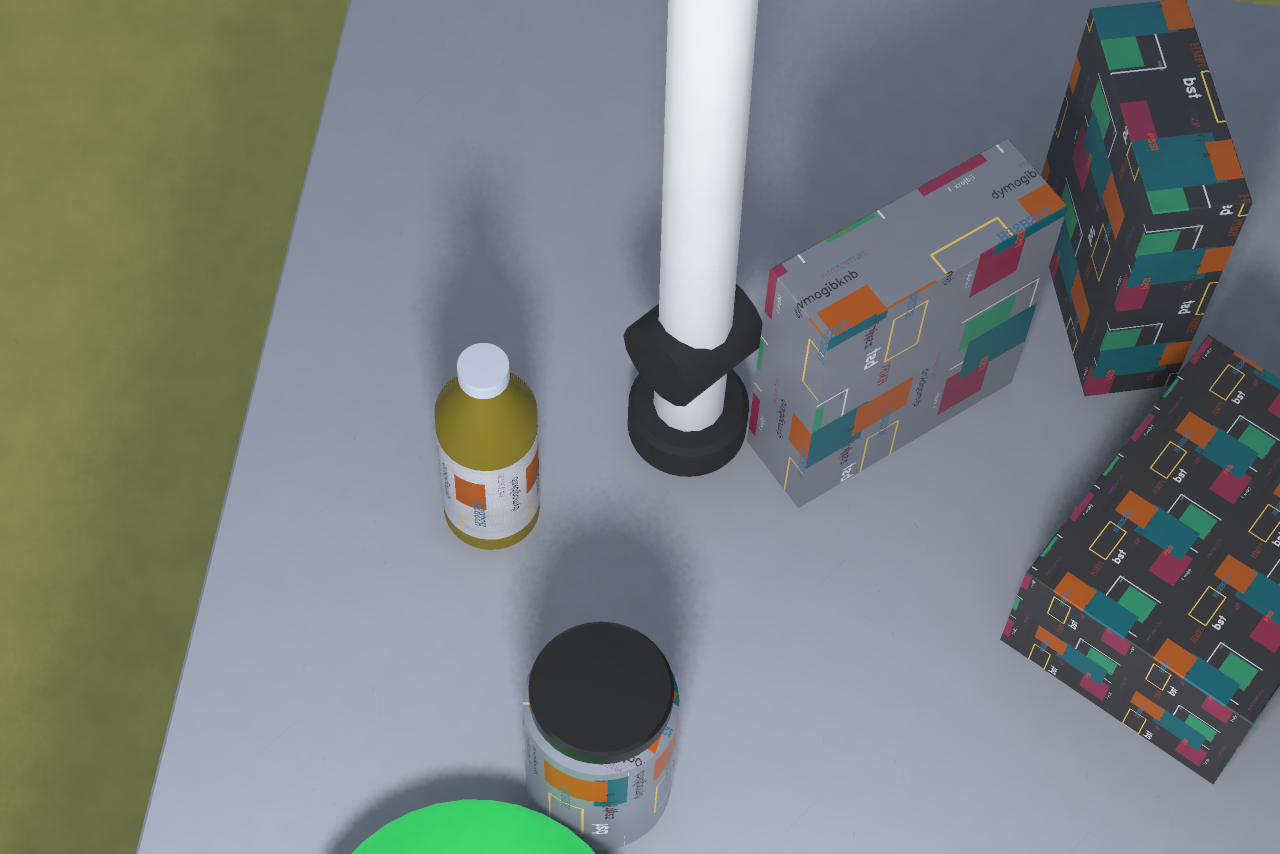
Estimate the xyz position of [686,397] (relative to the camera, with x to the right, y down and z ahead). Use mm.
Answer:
(28, -18, 1470)

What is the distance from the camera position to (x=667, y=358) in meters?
1.455

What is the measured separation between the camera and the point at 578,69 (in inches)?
67.93

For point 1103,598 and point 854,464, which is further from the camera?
point 854,464

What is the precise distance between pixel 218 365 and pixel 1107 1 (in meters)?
0.989

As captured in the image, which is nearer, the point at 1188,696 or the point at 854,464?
the point at 1188,696

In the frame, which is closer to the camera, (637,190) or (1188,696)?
(1188,696)

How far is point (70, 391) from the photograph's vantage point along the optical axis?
234.6 centimetres

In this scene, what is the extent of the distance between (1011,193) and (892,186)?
259 mm

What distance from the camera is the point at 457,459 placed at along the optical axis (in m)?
1.446

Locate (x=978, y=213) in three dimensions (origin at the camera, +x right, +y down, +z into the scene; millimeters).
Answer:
(198, -125, 1423)

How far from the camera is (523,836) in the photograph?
1.416m

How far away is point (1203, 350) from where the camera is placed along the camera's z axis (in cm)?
151.1

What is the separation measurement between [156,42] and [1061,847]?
148.1 centimetres

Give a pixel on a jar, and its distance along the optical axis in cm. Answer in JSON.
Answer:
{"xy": [600, 733], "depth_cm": 132.3}

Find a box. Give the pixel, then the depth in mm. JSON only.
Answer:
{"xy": [1141, 195], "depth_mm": 1434}

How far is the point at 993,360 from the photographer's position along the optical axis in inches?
61.32

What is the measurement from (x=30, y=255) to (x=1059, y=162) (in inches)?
47.39

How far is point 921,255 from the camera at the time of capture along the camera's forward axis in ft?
4.620
